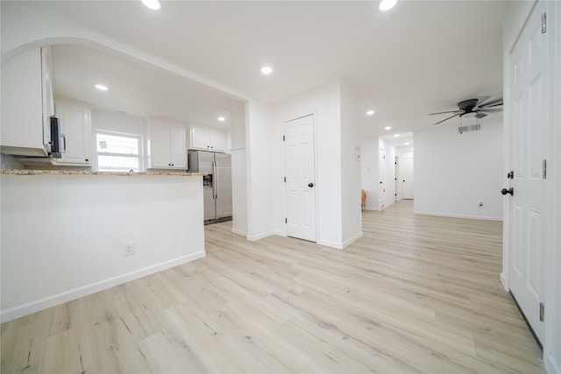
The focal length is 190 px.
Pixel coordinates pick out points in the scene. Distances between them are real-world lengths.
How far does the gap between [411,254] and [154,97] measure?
490 cm

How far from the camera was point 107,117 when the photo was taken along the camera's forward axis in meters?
4.07

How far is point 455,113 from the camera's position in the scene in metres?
4.30

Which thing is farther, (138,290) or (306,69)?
(306,69)

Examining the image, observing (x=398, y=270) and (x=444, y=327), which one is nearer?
(x=444, y=327)

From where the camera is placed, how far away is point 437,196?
5.43 meters

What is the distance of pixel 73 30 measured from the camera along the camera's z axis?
5.88 feet

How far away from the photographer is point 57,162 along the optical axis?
320 cm

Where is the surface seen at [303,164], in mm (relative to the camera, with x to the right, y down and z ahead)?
(402, -394, 3295)

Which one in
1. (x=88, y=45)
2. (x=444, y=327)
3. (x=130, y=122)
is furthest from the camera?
(x=130, y=122)

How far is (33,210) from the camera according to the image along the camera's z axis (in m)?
1.58

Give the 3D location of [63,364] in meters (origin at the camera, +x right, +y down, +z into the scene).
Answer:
(-1.25, 1.02, 1.09)

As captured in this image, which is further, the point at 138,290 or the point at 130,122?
the point at 130,122

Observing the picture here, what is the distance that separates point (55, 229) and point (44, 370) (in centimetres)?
110

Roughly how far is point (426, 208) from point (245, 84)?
19.5ft

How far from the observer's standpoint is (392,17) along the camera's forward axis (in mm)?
1793

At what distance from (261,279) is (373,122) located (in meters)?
4.96

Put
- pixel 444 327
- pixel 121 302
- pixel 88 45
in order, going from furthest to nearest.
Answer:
pixel 88 45, pixel 121 302, pixel 444 327

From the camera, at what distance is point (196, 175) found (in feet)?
8.37

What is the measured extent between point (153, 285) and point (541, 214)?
307cm

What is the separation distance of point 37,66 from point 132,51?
81 cm

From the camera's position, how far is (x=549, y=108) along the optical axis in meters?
1.02

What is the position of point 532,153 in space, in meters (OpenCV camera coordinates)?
(1.67, -0.22, 1.26)
